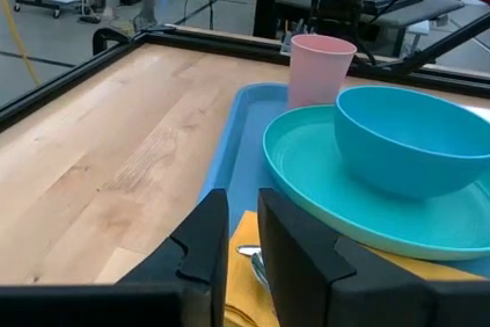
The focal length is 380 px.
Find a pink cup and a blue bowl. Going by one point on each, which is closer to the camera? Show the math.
Pink cup: at (322, 53), depth ≈ 45.2 cm
Blue bowl: at (433, 132), depth ≈ 40.2 cm
Comparison: 40.2 < 45.2
Answer: blue bowl
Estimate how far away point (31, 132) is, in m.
0.46
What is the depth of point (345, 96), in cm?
40.6
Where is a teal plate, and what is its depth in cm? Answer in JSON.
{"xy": [461, 225], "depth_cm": 34.7}
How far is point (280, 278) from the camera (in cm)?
8.3
